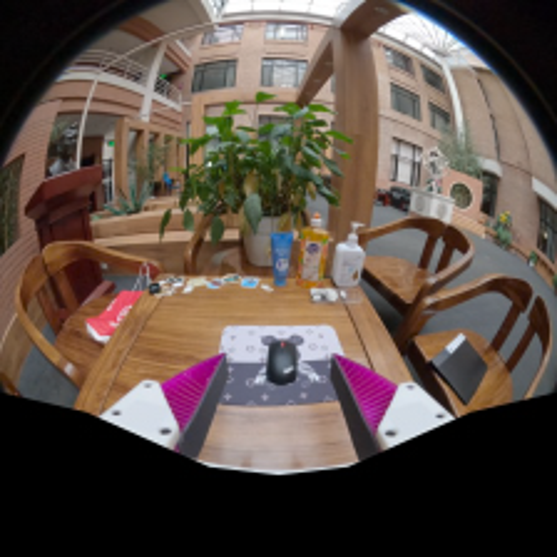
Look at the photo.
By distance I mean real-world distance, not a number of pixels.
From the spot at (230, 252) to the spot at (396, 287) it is 100.8 cm.
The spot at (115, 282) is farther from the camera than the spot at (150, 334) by 122.4 cm.
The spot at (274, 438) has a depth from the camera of 26.0 cm.
